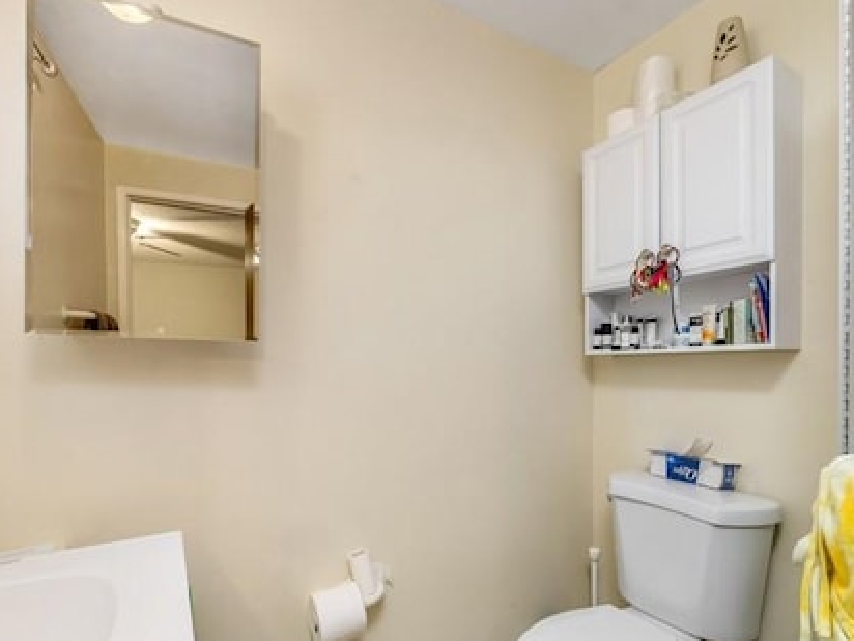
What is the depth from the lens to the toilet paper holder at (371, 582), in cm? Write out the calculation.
Opposite edges: (351, 550), (379, 603)
True size across the view ~ 16.6 cm
Size in pixels = sqrt((379 - 351)**2 + (603 - 550)**2) = 60 px
Focal length ~ 480 px
Distance = focal length * true size / size in pixels = 480 * 16.6 / 60 = 132.8 cm
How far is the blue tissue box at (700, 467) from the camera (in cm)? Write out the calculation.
Opposite edges: (649, 463), (737, 477)
True size across the view ~ 26.7 cm
Size in pixels = sqrt((737 - 649)**2 + (477 - 463)**2) = 89 px
Distance = focal length * true size / size in pixels = 480 * 26.7 / 89 = 144.0 cm
